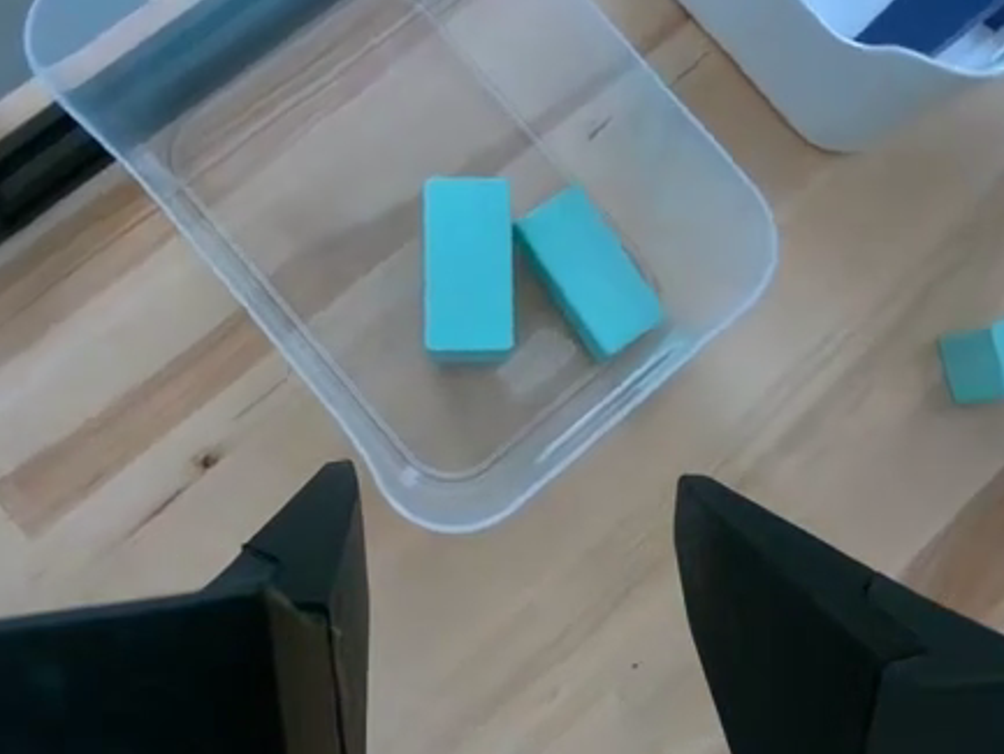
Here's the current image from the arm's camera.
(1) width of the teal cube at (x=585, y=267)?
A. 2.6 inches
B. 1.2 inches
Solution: B.
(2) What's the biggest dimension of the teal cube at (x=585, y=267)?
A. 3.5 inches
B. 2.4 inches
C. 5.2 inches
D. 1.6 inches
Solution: B.
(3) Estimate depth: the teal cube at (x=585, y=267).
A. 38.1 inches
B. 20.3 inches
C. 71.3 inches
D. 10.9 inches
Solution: D.
